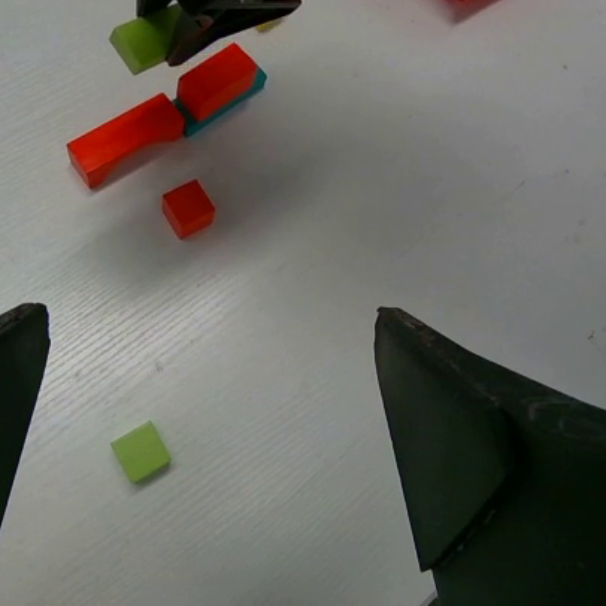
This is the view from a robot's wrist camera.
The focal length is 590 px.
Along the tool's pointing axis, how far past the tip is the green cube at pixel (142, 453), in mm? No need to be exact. 39 mm
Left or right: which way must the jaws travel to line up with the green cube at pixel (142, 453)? left
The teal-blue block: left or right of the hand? left
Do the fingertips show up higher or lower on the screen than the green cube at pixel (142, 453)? higher
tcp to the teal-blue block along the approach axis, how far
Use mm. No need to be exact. 241 mm
